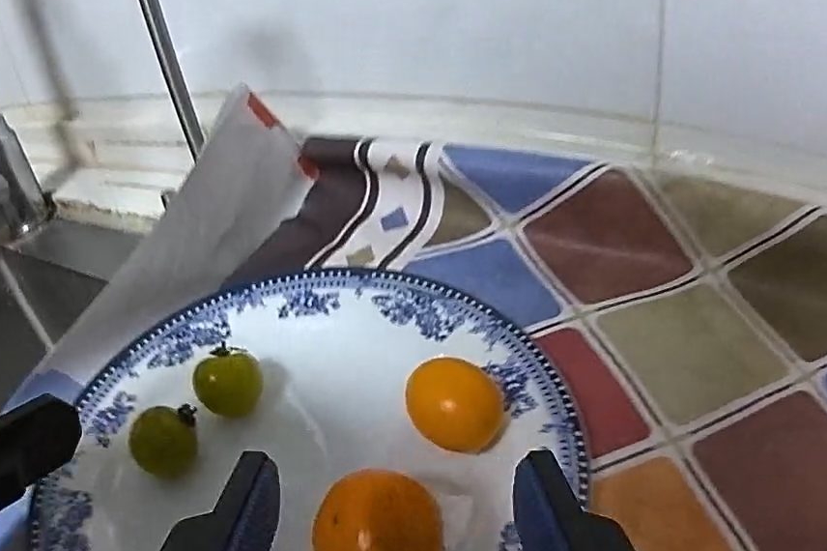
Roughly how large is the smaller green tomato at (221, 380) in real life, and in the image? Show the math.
Actual size ≈ 2.9 cm
Endpoints: (193, 373), (262, 390)
Size in pixels = sqrt((262 - 193)^2 + (390 - 373)^2) = 71 px
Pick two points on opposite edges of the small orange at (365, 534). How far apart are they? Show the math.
Actual size ≈ 3.8 cm
Endpoints: (312, 534), (442, 534)
Size in pixels = 442 - 312 = 130 px
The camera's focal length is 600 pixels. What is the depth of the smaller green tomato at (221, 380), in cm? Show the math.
Depth = focal length * actual size / size in pixels = 600 * 2.9 / 71 = 24.5 cm
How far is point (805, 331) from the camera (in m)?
0.23
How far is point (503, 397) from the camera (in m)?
0.22
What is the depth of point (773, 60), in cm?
21.6
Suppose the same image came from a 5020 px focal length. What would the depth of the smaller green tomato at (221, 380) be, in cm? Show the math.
Depth = focal length * actual size / size in pixels = 5020 * 2.9 / 71 = 205.0 cm
